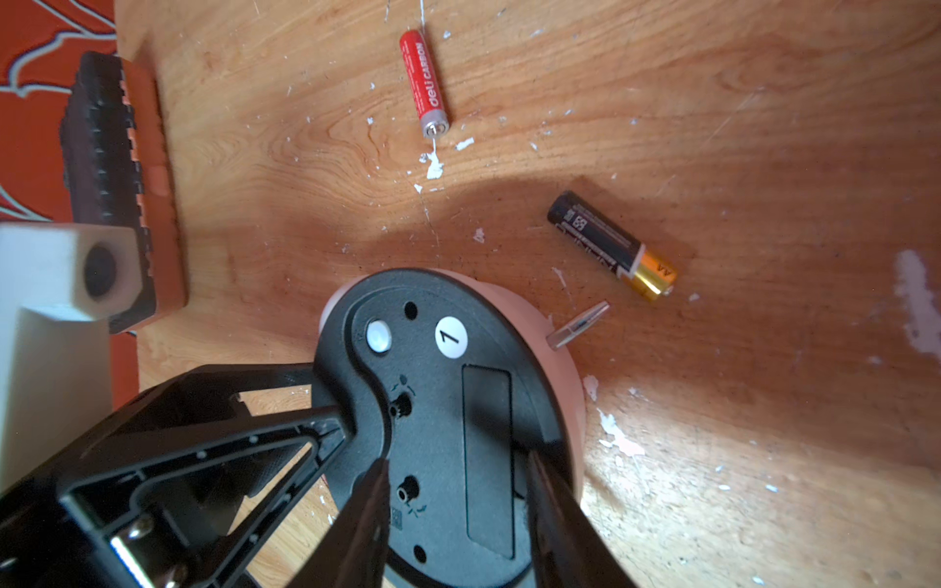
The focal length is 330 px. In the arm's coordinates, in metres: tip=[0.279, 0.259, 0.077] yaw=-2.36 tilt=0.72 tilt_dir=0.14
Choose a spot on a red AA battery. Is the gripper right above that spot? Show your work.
Red AA battery: at (426, 92)
Spot straight below the gripper: (486, 453)
Gap right in the picture ~ -0.056 m
Gap up in the picture ~ 0.134 m
Picture right, in the arm's axes = (cos(yaw), sin(yaw)) = (cos(-2.36), sin(-2.36)) = (-0.710, -0.704)
Picture up, in the arm's axes = (-sin(yaw), cos(yaw)) = (0.704, -0.710)
Move = gap right * picture right + gap up * picture up = -0.056 * (-0.710, -0.704) + 0.134 * (0.704, -0.710) = (0.134, -0.056) m
New position = tip + move = (0.279, 0.259) + (0.134, -0.056) = (0.413, 0.203) m
Length of the move = sqrt(0.134**2 + (-0.056)**2) = 0.145 m
Lined up (within 0.02 m)? 0.145 >= 0.02, so no
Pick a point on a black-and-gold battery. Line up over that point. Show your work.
Black-and-gold battery: at (619, 250)
Spot straight below the gripper: (486, 453)
Gap right in the picture ~ 0.032 m
Gap up in the picture ~ 0.062 m
Picture right, in the arm's axes = (cos(yaw), sin(yaw)) = (cos(-2.36), sin(-2.36)) = (-0.710, -0.704)
Picture up, in the arm's axes = (-sin(yaw), cos(yaw)) = (0.704, -0.710)
Move = gap right * picture right + gap up * picture up = 0.032 * (-0.710, -0.704) + 0.062 * (0.704, -0.710) = (0.021, -0.067) m
New position = tip + move = (0.279, 0.259) + (0.021, -0.067) = (0.300, 0.192) m
Length of the move = sqrt(0.021**2 + (-0.067)**2) = 0.070 m
Lined up before moving (within 0.02 m)? 0.070 >= 0.02, so no
